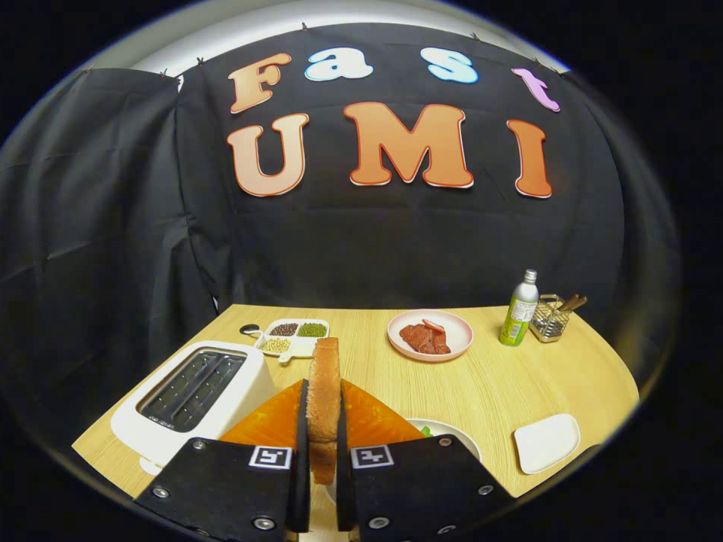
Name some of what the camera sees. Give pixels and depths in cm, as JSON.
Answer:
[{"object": "bottle", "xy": [520, 310], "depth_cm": 46.2}]

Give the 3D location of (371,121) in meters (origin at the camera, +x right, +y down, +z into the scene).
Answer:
(0.052, -0.518, 0.618)

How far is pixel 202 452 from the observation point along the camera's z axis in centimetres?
4.8

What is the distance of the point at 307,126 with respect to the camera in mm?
655

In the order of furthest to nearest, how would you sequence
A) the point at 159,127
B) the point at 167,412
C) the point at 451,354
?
the point at 159,127 > the point at 451,354 > the point at 167,412

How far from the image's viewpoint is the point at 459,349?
19.54 inches

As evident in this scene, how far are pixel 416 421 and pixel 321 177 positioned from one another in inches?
29.58

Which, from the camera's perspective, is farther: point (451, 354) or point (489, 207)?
point (489, 207)

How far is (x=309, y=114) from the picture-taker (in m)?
0.636

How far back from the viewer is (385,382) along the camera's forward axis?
41.9 centimetres

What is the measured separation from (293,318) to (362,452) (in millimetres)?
650

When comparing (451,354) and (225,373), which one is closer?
(225,373)

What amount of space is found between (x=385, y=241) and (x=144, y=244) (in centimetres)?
85.1

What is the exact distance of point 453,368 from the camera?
45.0cm

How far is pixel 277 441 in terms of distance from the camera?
0.071 m

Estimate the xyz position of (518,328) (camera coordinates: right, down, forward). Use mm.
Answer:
(369, 143, 471)

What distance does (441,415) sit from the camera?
0.322m

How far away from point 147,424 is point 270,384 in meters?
0.164
